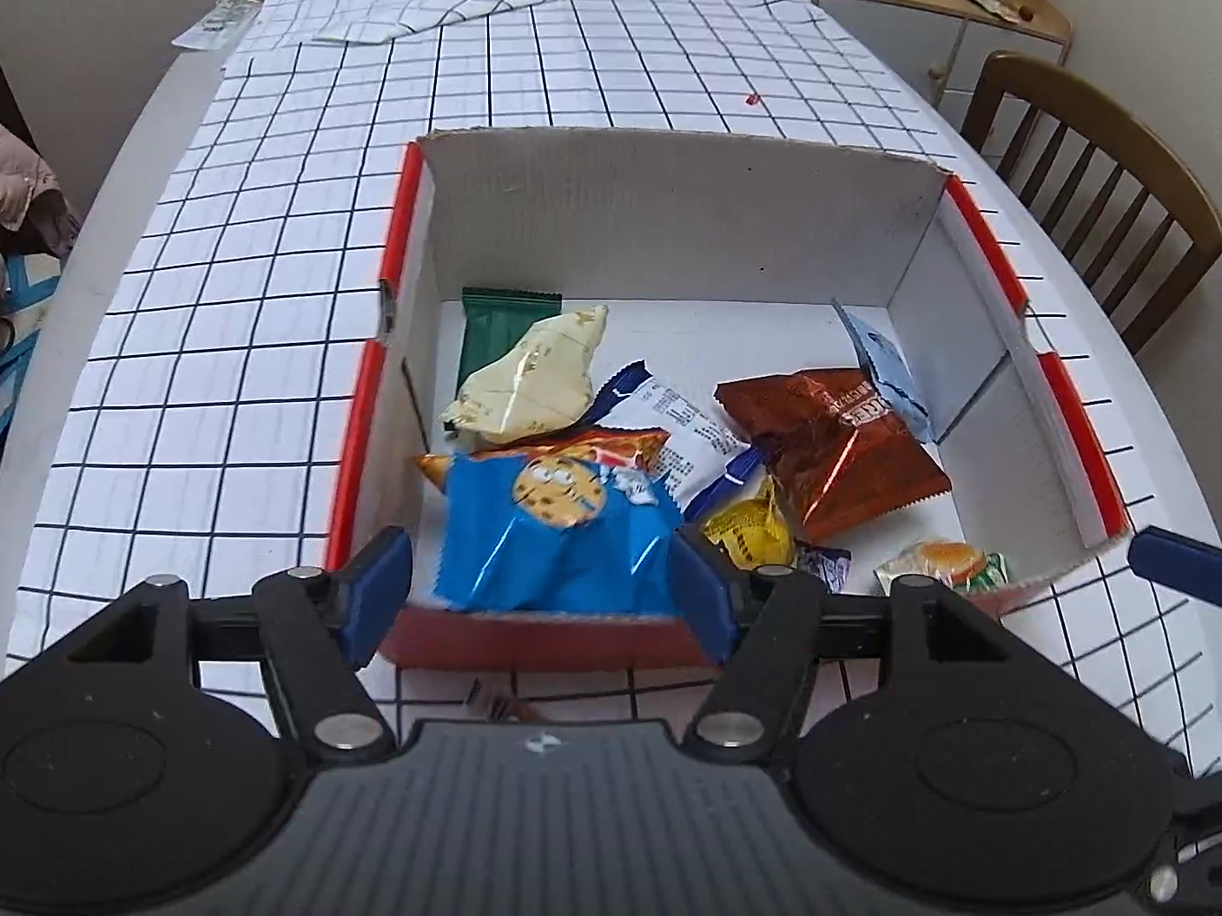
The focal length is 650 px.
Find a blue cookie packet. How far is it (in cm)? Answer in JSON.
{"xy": [557, 544], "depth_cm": 17.1}
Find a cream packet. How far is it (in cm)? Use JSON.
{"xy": [530, 382], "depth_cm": 25.6}
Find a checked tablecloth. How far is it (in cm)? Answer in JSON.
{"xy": [547, 39], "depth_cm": 58.3}
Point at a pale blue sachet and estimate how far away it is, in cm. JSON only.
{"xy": [887, 375], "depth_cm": 27.4}
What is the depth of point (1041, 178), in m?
0.74
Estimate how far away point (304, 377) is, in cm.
33.7
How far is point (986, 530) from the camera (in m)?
0.26
